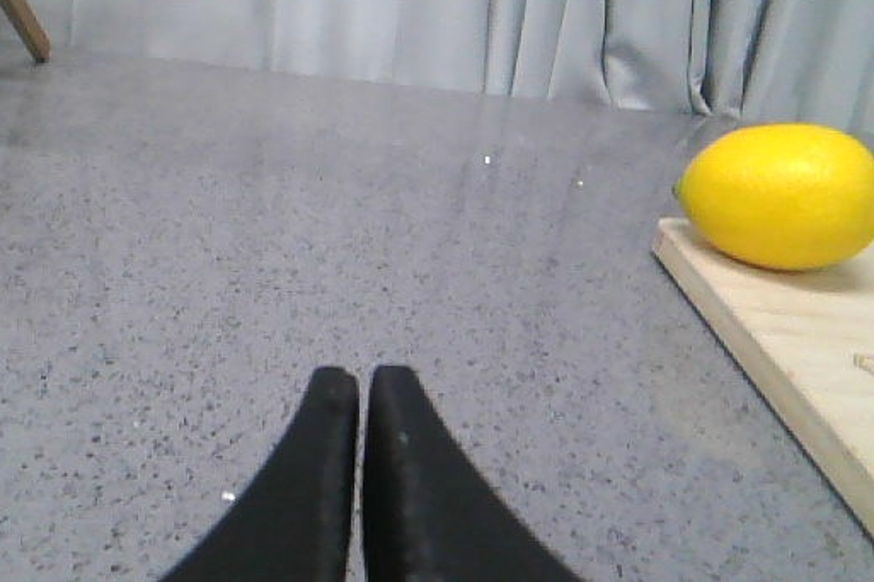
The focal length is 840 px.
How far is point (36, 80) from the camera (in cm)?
65.6
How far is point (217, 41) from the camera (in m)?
0.765
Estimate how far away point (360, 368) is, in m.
0.317
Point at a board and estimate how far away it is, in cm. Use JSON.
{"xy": [820, 336], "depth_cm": 33.7}
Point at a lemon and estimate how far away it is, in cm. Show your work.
Position in the image: (786, 196)
Edges: (749, 128), (823, 264)
Size in the image = sqrt((823 - 749)^2 + (264 - 128)^2) = 155 px
True size ≈ 6.8 cm
Depth = focal length * true size / size in the image = 840 * 6.8 / 155 = 36.9 cm
